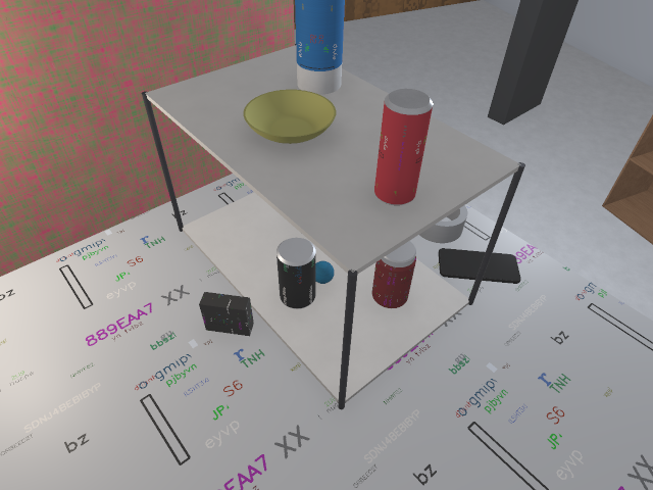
Distance of the spot at (220, 203) from the lens (cm)? Number only.

107.6

So how far away from us is the bowl located at (290, 115) in this picture (cm)? Number only.

74.1

Need depth of the can located at (297, 272) from the camera. (Unit: cm) Number only.

78.6

